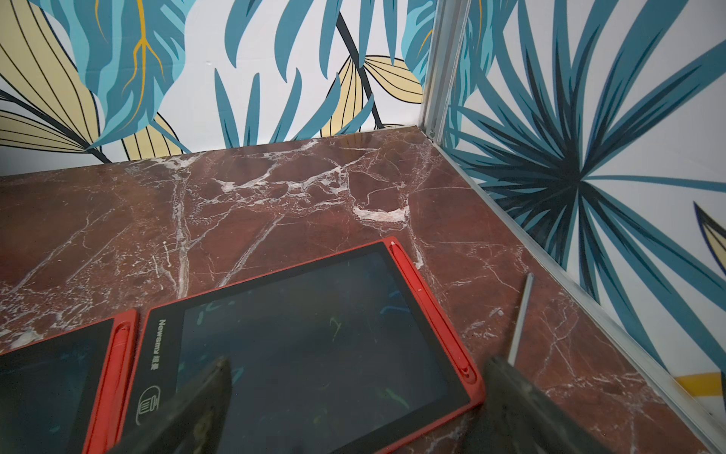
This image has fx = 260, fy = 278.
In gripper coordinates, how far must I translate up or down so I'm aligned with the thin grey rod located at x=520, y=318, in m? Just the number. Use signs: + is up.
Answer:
-0.063
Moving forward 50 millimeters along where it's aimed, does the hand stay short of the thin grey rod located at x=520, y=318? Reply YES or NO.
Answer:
YES
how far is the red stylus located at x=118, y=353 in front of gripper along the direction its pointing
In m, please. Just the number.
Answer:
0.062
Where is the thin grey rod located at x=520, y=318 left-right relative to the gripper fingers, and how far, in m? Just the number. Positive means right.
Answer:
0.127
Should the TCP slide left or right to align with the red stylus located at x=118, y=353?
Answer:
left
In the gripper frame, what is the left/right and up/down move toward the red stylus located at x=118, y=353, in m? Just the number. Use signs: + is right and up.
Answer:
[-0.174, -0.074]
